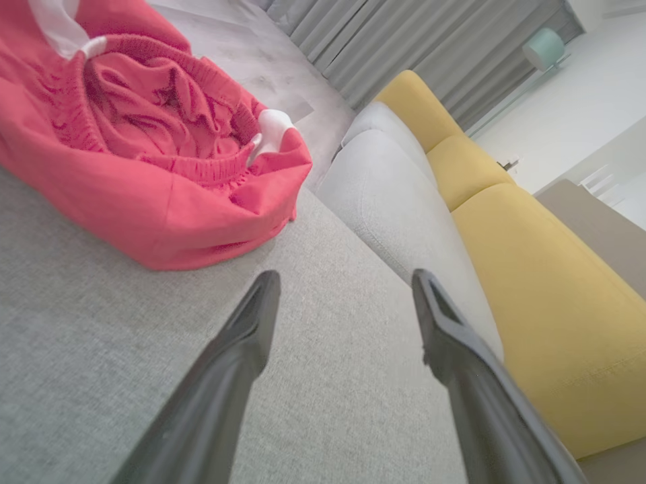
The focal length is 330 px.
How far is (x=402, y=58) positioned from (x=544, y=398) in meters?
3.41

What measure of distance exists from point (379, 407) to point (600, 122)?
2.30 m

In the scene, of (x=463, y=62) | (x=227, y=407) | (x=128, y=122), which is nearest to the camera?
(x=227, y=407)

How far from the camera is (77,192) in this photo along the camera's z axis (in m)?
0.15

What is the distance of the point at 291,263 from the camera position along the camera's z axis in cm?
29.2

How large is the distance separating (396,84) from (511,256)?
206.7 centimetres

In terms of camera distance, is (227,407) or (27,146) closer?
(227,407)

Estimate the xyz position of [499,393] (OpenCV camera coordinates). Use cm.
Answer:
(3.5, 3.0, 6.0)

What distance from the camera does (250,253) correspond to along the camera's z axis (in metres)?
0.26

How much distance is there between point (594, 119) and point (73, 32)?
2457 millimetres

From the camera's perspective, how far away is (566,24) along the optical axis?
2.93 m

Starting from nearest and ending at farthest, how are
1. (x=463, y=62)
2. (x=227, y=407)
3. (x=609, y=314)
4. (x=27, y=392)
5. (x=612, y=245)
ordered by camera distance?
(x=227, y=407) → (x=27, y=392) → (x=609, y=314) → (x=612, y=245) → (x=463, y=62)

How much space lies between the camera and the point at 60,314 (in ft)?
0.50

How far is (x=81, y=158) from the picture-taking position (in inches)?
5.54

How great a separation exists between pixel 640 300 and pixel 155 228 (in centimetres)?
105.8

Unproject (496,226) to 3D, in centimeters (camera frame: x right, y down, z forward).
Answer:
(71.0, -6.5, 129.8)

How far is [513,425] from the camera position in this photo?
56 mm

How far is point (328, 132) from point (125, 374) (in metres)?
2.20

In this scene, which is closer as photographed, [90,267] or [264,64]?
[90,267]

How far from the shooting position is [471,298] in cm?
78.1

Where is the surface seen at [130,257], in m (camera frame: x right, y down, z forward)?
(-0.109, 0.009, 0.193)

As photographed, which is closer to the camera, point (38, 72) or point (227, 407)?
point (227, 407)

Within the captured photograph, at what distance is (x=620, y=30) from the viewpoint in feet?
7.77
